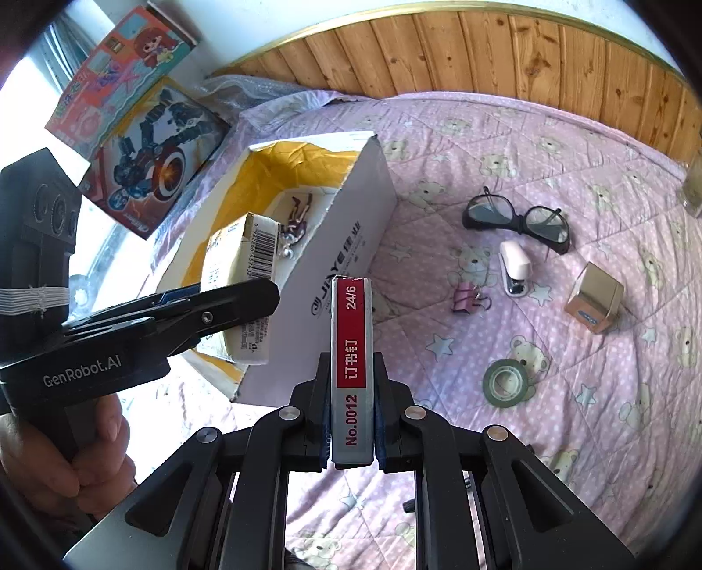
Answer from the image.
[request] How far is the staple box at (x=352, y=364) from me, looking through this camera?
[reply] 9.2 cm.
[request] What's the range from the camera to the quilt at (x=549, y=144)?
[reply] 31.3 cm.
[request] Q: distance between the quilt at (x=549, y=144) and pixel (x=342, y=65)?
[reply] 49.1 cm.
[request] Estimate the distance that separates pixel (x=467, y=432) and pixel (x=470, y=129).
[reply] 49.3 cm.
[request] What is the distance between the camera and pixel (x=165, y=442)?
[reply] 33.9 cm.
